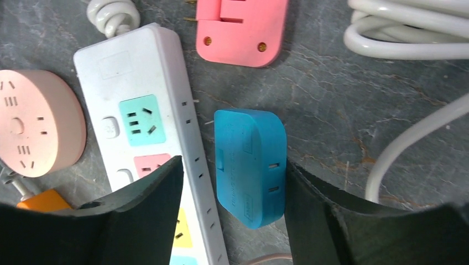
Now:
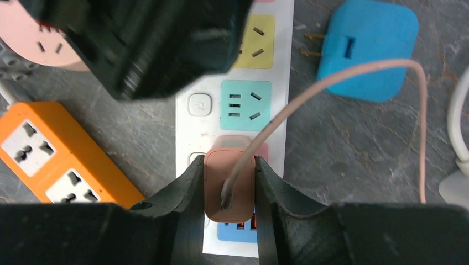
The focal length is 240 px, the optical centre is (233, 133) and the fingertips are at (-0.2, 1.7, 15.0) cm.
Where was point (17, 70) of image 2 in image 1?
[19, 175]
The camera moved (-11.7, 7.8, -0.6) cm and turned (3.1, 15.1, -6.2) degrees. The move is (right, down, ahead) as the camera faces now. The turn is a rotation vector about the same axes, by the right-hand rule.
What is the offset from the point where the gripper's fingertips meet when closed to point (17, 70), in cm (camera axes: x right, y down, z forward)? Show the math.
In image 1: (19, 175)
Lens distortion: small
With the camera's turn undone = (19, 175) rotated by (-3.1, -15.1, 6.2) degrees = (-144, 170)
Parallax in x = -144 − 17 = -161 px
Pixels from centre = -144 − 233 = -377 px
Depth = (focal length × move right − pixels from centre × move ahead) ÷ parallax = (240 × (-11.7) − (-377) × (-0.6)) ÷ (-161) = (-2808 − 226.2) ÷ (-161) = -3034.2 ÷ (-161) = 18.8 cm
Right of the camera ≈ -17.1 cm
Down from the camera ≈ -5.0 cm
Offset = (right, down, depth) − fingertips = (-17.1, -5.0, 18.8) − (-0.2, 1.7, 15.0) = (-16.9, -6.7, 3.8) cm
Between the fingers? no
